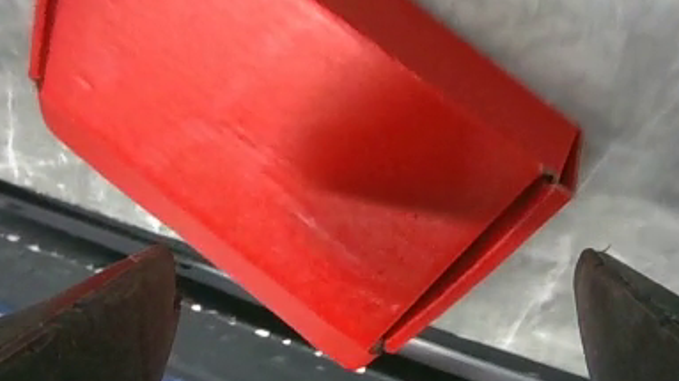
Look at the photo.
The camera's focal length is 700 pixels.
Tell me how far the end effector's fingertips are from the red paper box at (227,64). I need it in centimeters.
5.7
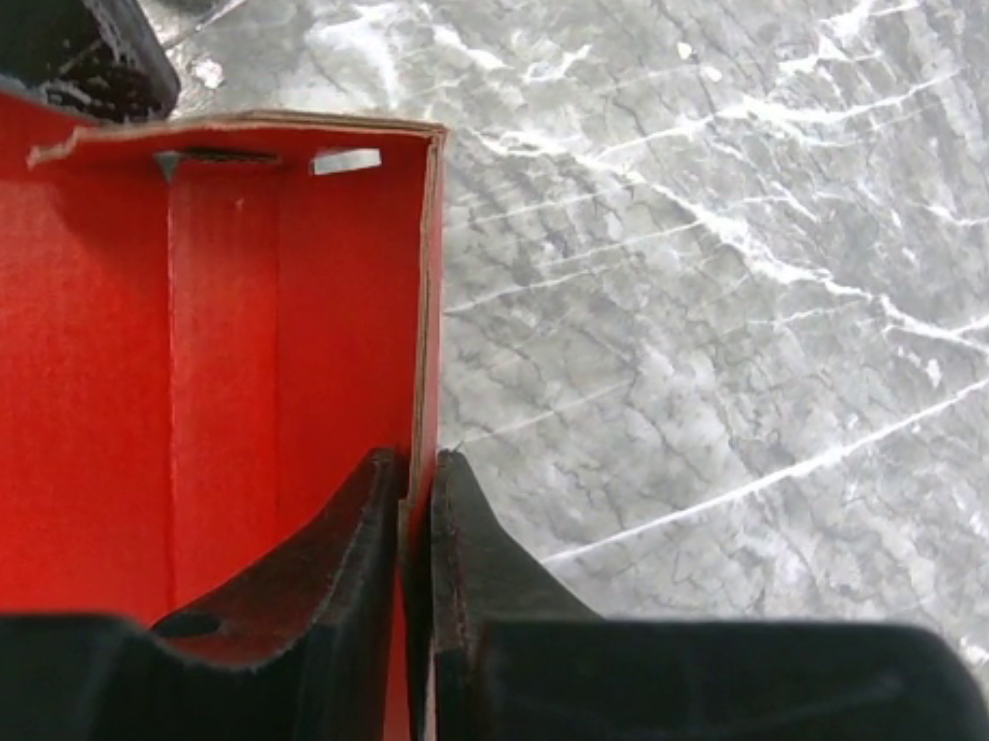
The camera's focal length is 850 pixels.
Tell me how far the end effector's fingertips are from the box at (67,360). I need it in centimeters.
8.2
